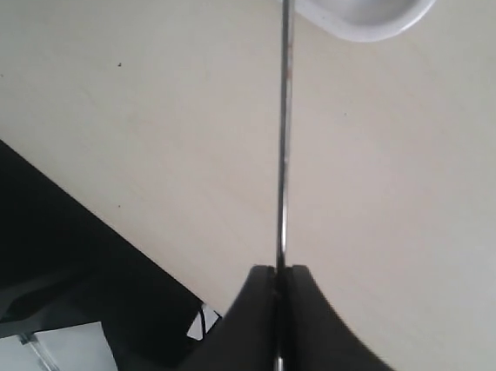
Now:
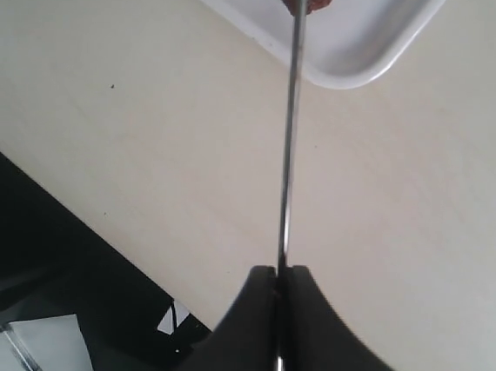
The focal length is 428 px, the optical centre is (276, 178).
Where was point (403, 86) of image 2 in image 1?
[445, 33]
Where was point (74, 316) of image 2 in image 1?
[99, 324]
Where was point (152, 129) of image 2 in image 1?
[163, 107]
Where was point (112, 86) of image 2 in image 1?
[119, 64]
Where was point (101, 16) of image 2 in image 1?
out of view
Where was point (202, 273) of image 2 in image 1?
[226, 267]
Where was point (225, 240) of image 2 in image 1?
[250, 228]
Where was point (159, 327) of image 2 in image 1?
[189, 334]
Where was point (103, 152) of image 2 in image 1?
[114, 138]
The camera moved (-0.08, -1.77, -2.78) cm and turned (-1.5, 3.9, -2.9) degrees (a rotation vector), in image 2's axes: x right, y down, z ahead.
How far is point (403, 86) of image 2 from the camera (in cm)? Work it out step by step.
In image 1: (445, 33)
Lens distortion: small
Corrected for the turn = (445, 33) rotated by (1.5, -3.9, 2.9) degrees = (421, 32)
Shift in y = 32 - 86 = -54 px
Pixels from centre = 32 - 178 = -146 px
Depth = (focal length * move down - pixels from centre * move ahead) / shift = (428 * (-1.77) - (-146) * (-2.78)) / (-54) = (-757.56 - 405.88) / (-54) = -1163.44 / (-54) = 21.5 cm
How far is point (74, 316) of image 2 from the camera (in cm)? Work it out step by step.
In image 1: (99, 324)
Lens distortion: small
Corrected for the turn = (99, 324) rotated by (1.5, -3.9, 2.9) degrees = (58, 306)
Shift in x = 58 - 74 = -16 px
Pixels from centre = 58 - 276 = -218 px
Depth = (focal length * move right - pixels from centre * move ahead) / shift = (428 * (-0.08) - (-218) * (-2.78)) / (-16) = (-34.24 - 606.04) / (-16) = -640.28 / (-16) = 40.0 cm
